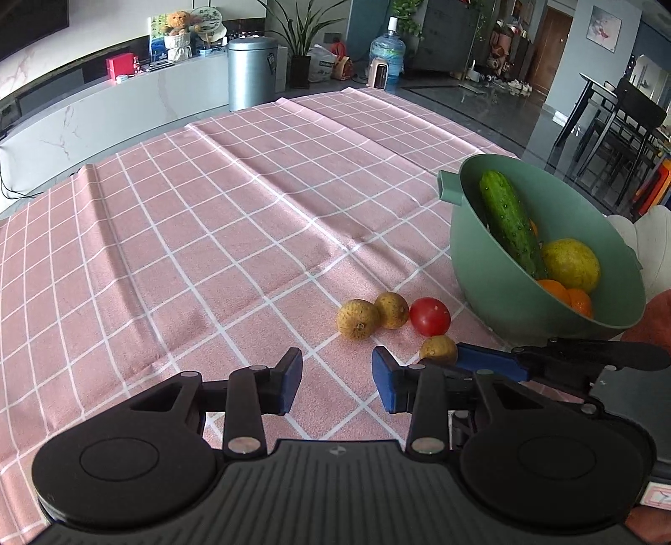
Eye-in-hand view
The small yellow-brown round fruit at <357, 320> is roughly 2.7 cm across.
The Euclidean distance from the cucumber at <506, 214> to the yellow-green fruit at <436, 347> measures 12.9 cm.
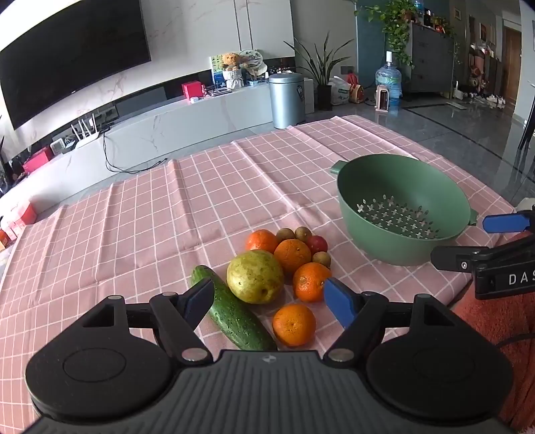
The Euclidean distance from the cucumber at <229, 312> to the red cherry tomato at <316, 243> measures 14.5 cm.
